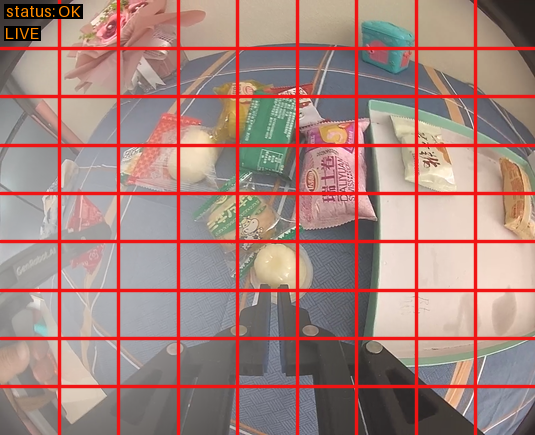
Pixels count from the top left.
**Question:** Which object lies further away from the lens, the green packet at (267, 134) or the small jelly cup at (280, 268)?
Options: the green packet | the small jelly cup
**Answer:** the green packet

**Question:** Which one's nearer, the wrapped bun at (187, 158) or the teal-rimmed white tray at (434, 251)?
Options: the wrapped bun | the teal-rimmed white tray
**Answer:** the teal-rimmed white tray

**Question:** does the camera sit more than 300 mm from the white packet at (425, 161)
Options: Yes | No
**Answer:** No

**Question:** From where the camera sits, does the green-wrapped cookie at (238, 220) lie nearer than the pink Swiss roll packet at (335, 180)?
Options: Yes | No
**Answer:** No

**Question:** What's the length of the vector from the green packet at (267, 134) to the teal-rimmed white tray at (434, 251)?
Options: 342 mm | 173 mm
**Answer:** 173 mm

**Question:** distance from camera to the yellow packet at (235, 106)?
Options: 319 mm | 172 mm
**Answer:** 172 mm

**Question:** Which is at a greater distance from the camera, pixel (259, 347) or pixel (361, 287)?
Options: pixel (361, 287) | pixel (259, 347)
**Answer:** pixel (361, 287)

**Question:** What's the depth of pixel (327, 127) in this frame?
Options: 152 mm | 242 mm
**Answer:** 152 mm

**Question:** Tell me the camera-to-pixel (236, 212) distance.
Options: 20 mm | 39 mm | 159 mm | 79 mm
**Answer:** 159 mm

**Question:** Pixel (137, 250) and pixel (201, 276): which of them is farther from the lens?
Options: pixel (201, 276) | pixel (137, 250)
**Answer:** pixel (137, 250)

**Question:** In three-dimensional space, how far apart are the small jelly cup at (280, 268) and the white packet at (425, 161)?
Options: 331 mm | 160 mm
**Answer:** 160 mm

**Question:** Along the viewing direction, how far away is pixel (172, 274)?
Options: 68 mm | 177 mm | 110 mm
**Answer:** 177 mm

